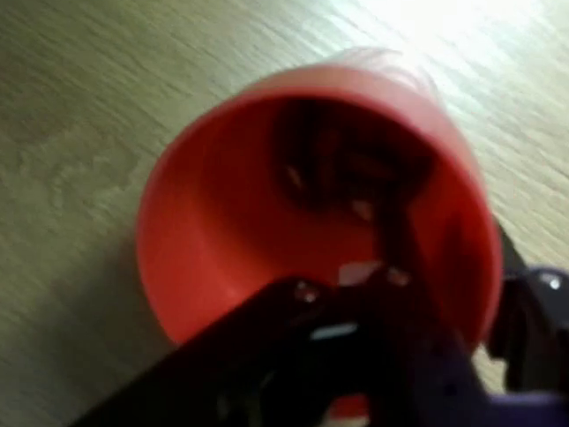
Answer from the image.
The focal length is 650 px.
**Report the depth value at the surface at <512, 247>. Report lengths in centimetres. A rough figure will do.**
approximately 15 cm

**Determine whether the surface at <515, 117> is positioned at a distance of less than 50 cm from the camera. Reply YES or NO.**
YES

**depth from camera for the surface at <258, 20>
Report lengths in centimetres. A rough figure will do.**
approximately 23 cm

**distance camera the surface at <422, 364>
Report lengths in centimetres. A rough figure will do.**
approximately 9 cm

